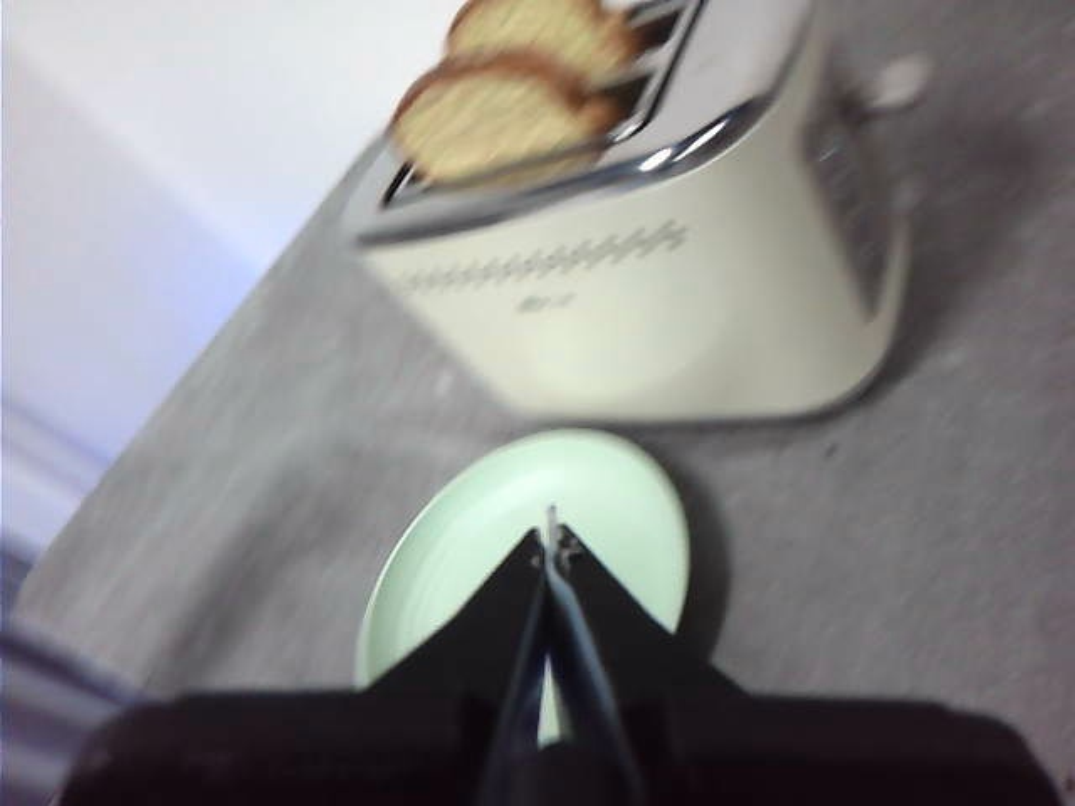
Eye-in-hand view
Prompt: So how far is the mint-green plate seen at (610,491) from the toaster seen at (711,272)? Round it. Spell it out.
Response: Six inches.

Prompt: Depth to the mint-green plate seen at (610,491), please. Round it. Spell it out.
Response: Seventeen inches.

Prompt: Before the grasp: does the bread seen at (476,116) fit within a 1 inch grip aperture? Reply YES or NO.
Response: NO.

